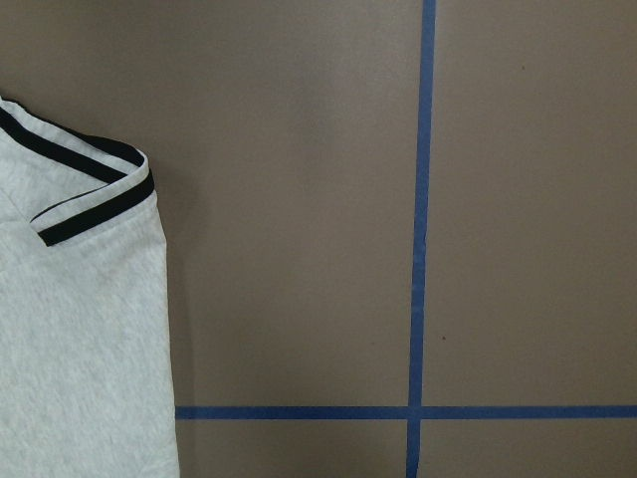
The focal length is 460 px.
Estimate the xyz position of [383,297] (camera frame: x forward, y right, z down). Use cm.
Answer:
(34.6, 4.8, 4.5)

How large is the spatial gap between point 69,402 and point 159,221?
14.4 centimetres

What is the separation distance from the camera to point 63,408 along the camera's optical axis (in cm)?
32.5

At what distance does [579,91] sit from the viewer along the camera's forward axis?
35.4 centimetres

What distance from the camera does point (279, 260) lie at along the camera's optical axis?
13.43 inches

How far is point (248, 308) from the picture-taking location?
34.0 centimetres

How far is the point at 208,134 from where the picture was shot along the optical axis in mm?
336

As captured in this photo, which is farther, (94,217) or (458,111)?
(458,111)

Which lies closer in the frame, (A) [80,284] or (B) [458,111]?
(A) [80,284]

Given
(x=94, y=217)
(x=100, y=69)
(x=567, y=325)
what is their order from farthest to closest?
(x=567, y=325) > (x=100, y=69) > (x=94, y=217)

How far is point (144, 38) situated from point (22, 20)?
87mm

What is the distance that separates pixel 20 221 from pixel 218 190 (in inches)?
5.41

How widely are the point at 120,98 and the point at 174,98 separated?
0.125ft

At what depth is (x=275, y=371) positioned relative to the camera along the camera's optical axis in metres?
0.342

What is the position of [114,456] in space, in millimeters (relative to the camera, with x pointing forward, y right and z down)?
(326, -145, 155)

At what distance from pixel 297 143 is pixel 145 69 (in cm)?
12.1

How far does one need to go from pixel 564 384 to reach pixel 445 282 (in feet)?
0.410

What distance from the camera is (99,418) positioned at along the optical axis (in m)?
0.326

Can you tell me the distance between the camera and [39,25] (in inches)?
12.93

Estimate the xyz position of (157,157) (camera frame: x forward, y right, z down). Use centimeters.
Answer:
(33.4, -11.8, -5.8)

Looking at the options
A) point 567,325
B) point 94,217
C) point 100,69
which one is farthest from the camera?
point 567,325

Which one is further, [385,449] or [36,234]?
[385,449]

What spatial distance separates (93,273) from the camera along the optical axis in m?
0.307
